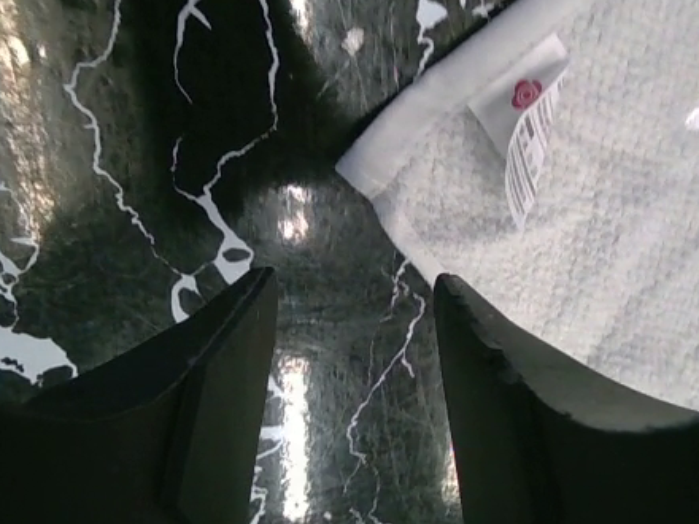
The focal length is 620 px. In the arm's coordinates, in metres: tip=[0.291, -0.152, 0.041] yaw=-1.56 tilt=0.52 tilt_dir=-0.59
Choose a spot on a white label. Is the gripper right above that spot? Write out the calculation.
White label: at (531, 135)
Where the gripper would land: (322, 233)
Error right in the picture: about 0.063 m
Error up in the picture: about 0.024 m
Picture right, in the arm's axes = (cos(yaw), sin(yaw)) = (cos(-1.56), sin(-1.56)) = (0.011, -1.000)
Picture up, in the arm's axes = (-sin(yaw), cos(yaw)) = (1.000, 0.011)
Move = error right * picture right + error up * picture up = 0.063 * (0.011, -1.000) + 0.024 * (1.000, 0.011) = (0.025, -0.063) m
Target = tip + move = (0.291, -0.152) + (0.025, -0.063) = (0.316, -0.215) m
Length of the move = sqrt(0.025^2 + (-0.063)^2) = 0.068 m
Lined up (within 0.02 m)? 0.068 >= 0.02, so no
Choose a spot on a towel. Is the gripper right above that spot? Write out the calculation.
Towel: at (687, 254)
Where the gripper would land: (322, 233)
Error right in the picture: about 0.137 m
Error up in the picture: about -0.027 m
Picture right, in the arm's axes = (cos(yaw), sin(yaw)) = (cos(-1.56), sin(-1.56)) = (0.011, -1.000)
Picture up, in the arm's axes = (-sin(yaw), cos(yaw)) = (1.000, 0.011)
Move = error right * picture right + error up * picture up = 0.137 * (0.011, -1.000) + (-0.027) * (1.000, 0.011) = (-0.025, -0.137) m
Target = tip + move = (0.291, -0.152) + (-0.025, -0.137) = (0.266, -0.289) m
Length of the move = sqrt((-0.025)^2 + (-0.137)^2) = 0.139 m
Lined up (within 0.02 m)? 0.139 >= 0.02, so no
